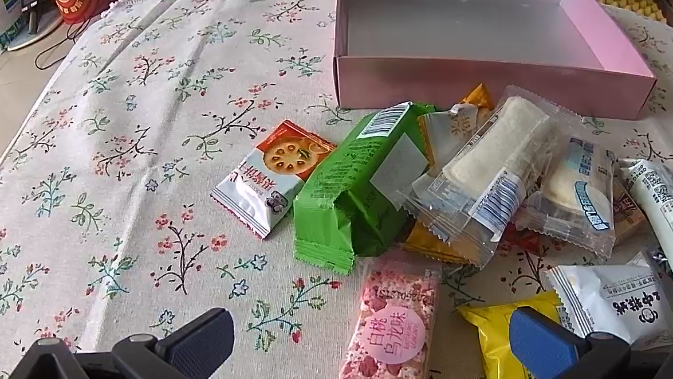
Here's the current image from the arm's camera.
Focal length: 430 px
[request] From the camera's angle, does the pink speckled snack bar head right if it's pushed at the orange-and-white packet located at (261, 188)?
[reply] No.
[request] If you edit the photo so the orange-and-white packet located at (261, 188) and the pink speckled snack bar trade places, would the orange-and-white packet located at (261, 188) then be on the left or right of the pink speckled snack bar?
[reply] Right.
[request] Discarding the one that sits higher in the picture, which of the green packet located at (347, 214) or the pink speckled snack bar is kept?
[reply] The pink speckled snack bar.
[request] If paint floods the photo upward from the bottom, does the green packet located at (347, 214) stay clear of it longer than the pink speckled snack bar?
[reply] Yes.
